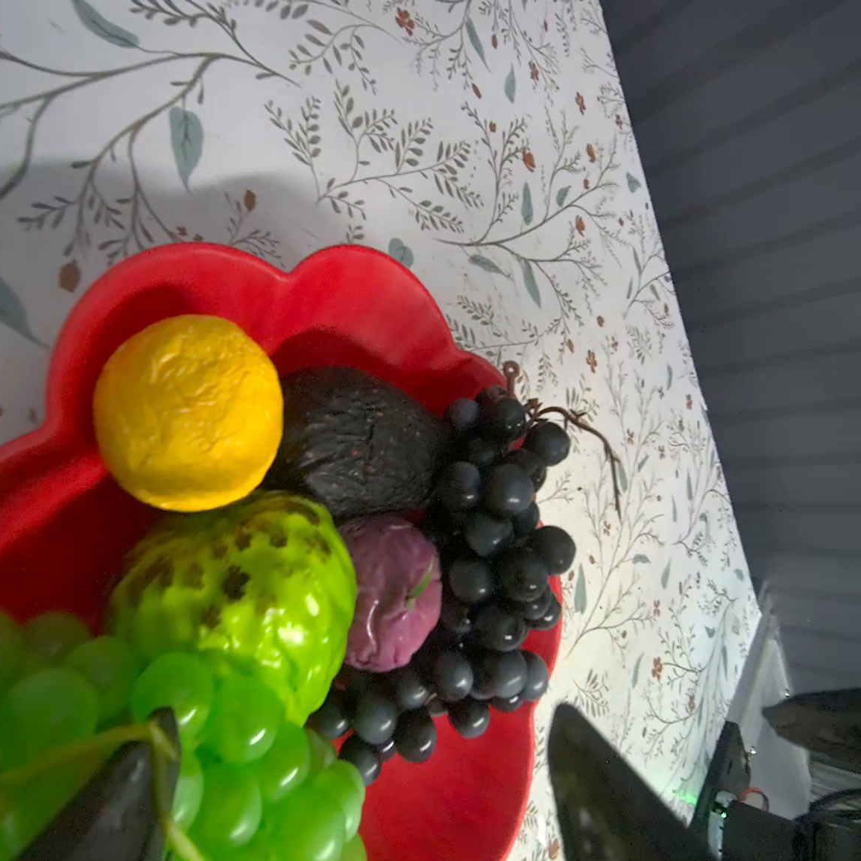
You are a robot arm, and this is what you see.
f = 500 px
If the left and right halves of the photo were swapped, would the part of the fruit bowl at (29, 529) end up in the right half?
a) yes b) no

a

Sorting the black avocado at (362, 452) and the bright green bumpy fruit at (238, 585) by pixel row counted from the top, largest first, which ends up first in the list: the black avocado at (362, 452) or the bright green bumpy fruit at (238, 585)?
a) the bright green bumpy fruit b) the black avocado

a

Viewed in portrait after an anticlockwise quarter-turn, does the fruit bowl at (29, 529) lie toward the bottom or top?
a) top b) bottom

b

